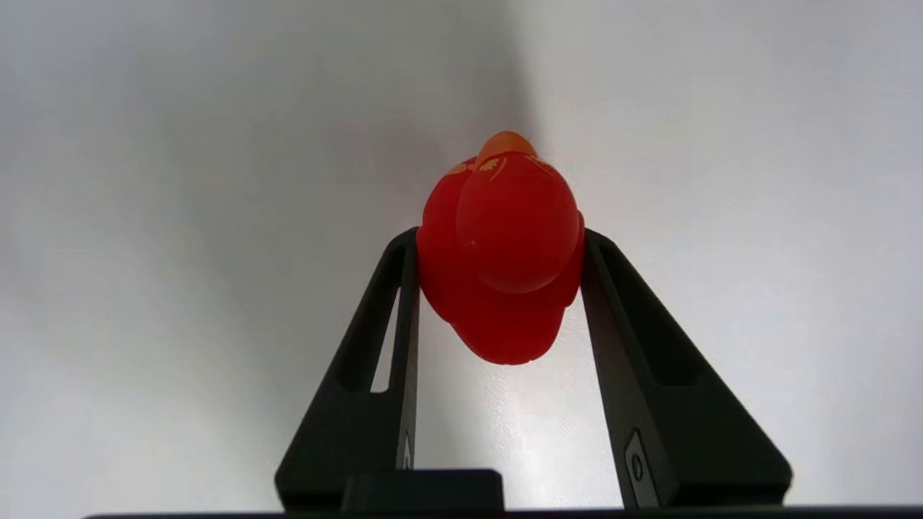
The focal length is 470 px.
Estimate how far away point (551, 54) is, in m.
0.148
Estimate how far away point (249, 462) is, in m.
0.155
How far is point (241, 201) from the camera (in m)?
0.141
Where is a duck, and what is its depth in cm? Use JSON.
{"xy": [505, 246], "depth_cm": 11.0}
